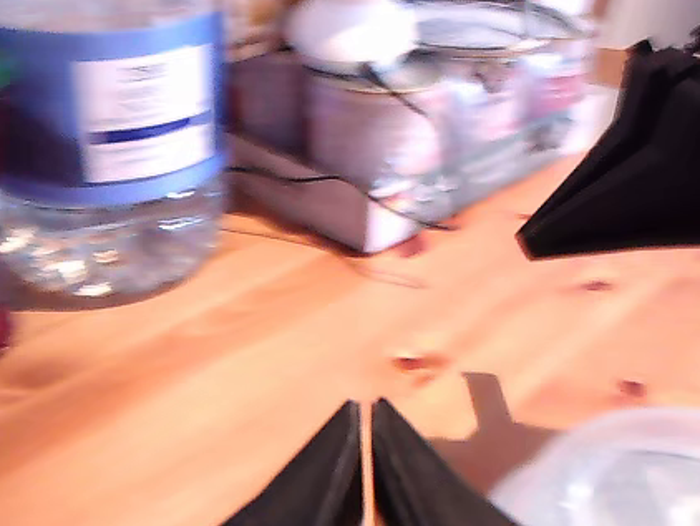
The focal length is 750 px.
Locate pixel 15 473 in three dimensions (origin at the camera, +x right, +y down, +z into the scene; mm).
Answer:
(-162, 102, 364)

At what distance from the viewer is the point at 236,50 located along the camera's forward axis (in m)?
0.539

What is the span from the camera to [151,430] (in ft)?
1.291

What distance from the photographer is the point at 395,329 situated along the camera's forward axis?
478mm

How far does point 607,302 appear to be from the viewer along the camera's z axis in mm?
514

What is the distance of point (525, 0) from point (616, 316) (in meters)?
0.335

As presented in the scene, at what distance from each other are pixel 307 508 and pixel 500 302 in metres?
0.430

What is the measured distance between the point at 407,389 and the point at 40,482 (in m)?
0.197

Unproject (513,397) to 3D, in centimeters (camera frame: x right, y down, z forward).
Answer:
(9.3, 7.7, 42.9)

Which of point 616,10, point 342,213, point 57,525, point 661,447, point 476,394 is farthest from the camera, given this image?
point 616,10

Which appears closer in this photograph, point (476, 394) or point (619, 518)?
point (619, 518)

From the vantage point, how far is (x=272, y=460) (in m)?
0.379

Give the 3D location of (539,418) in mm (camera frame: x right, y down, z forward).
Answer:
(105, 86, 415)

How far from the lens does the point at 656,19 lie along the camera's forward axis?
3.152 ft

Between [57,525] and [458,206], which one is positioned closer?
[57,525]

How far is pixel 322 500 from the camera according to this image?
94 mm

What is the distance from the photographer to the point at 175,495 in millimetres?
358

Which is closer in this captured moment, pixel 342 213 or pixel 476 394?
pixel 476 394

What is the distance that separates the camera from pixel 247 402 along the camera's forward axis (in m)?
0.415

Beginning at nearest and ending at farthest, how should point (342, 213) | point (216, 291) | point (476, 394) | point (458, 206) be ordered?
point (476, 394) → point (216, 291) → point (342, 213) → point (458, 206)

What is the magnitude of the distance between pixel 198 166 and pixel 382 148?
0.424 feet

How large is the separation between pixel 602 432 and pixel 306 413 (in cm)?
15.5

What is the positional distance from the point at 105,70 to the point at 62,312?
0.162 meters
